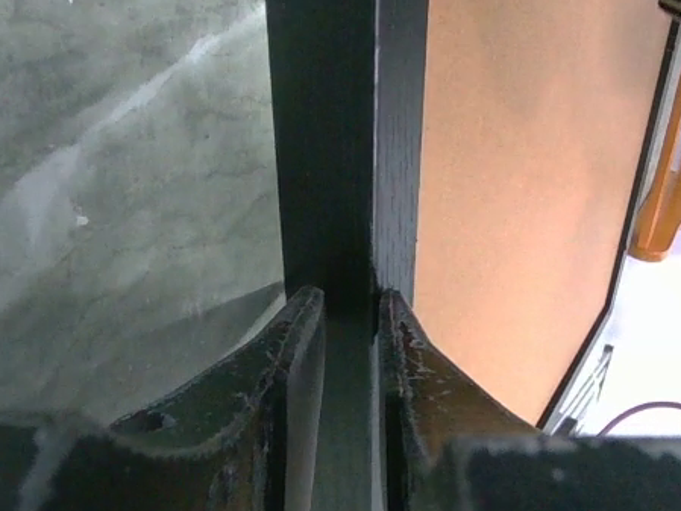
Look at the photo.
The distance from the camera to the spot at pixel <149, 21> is 4.0 in.
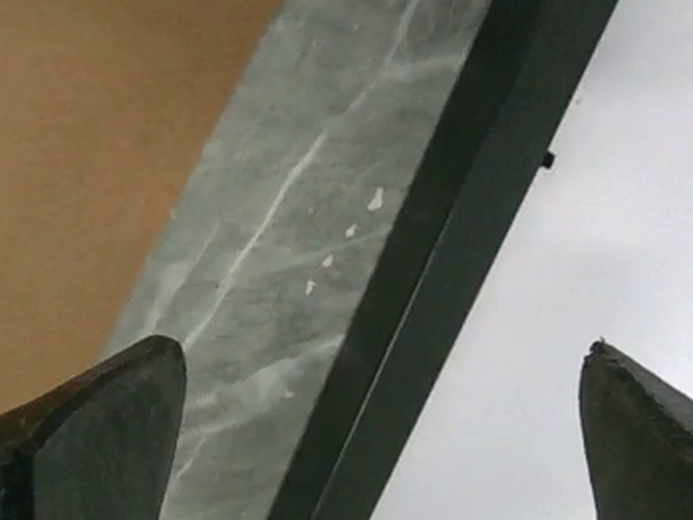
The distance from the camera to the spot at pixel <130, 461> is 4.9 in.
